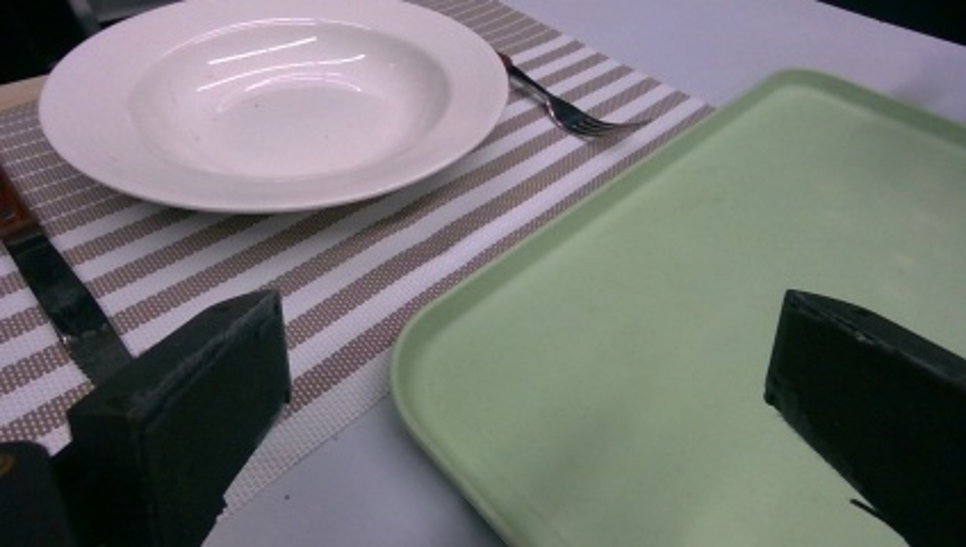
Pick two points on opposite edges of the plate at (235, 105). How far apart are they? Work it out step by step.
True span ≈ 19.7 cm
Edges: (39, 105), (504, 105)
Apparent span = 504 - 39 = 465 px
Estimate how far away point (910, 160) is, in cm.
29.4
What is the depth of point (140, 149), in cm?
20.0
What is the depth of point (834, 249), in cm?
23.4
